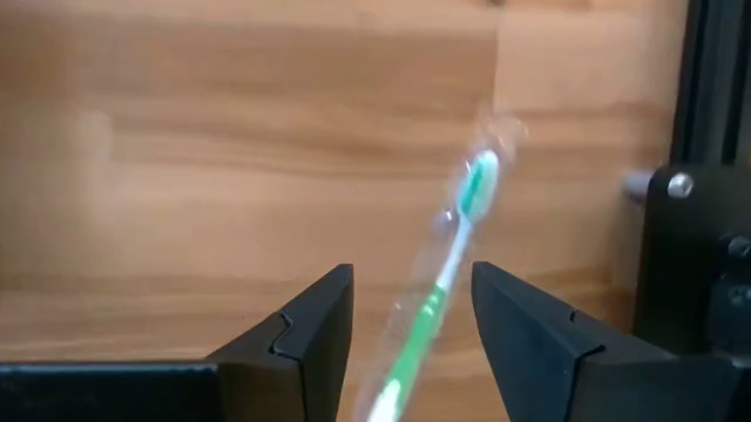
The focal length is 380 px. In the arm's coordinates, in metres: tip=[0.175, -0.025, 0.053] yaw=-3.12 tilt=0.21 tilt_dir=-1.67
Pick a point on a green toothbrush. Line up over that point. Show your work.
Green toothbrush: at (452, 264)
Where the gripper would land: (402, 227)
Offset right in the picture ≈ 0.024 m
Offset up in the picture ≈ -0.018 m
Picture right, in the arm's axes = (cos(yaw), sin(yaw)) = (cos(-3.12), sin(-3.12)) = (-1.000, -0.022)
Picture up, in the arm's axes = (-sin(yaw), cos(yaw)) = (0.022, -1.000)
Move = offset right · picture right + offset up · picture up = 0.024 · (-1.000, -0.022) + (-0.018) · (0.022, -1.000) = (-0.024, 0.017) m
Target = tip + move = (0.175, -0.025) + (-0.024, 0.017) = (0.151, -0.008) m
Length of the move = √((-0.024)² + 0.017²) = 0.029 m
Lined up already (within 0.02 m)? 0.029 ≥ 0.02, so no
